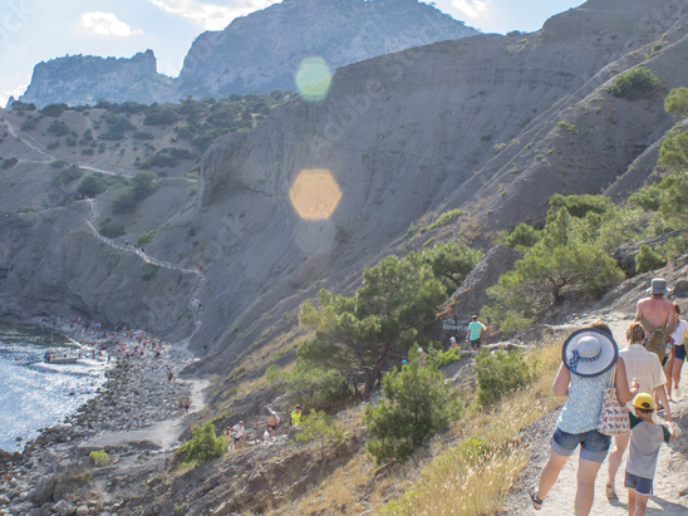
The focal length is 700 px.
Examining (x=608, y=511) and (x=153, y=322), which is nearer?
(x=608, y=511)

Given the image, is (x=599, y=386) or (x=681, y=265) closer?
(x=599, y=386)

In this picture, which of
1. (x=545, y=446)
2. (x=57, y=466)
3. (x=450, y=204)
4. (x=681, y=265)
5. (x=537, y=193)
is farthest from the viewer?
(x=450, y=204)

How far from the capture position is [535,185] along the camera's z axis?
36.5m

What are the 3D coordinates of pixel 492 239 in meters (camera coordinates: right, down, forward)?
(7.04, -0.87, 34.30)

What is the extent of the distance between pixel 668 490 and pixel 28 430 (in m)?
36.1

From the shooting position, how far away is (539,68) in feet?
166

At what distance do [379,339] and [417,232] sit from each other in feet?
62.2

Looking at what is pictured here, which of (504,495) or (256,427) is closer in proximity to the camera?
(504,495)

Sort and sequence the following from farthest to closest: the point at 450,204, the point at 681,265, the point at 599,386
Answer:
the point at 450,204 → the point at 681,265 → the point at 599,386

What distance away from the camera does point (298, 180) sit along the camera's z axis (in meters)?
57.9

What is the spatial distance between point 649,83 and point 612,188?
9.96m

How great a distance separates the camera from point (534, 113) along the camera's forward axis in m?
48.2

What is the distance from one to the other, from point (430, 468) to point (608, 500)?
2.43 m

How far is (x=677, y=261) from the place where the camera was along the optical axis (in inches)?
644

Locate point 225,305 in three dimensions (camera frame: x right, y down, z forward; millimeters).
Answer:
(-9346, 3760, 54477)

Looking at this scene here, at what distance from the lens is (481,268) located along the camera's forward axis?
79.0 feet

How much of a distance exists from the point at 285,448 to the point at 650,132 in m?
29.8

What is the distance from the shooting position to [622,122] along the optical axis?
39.1m

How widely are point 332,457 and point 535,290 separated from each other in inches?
321

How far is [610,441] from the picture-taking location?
20.0 ft

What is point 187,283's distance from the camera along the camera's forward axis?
6085 cm

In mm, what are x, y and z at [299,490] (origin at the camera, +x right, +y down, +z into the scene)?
(-959, 4941, 14738)
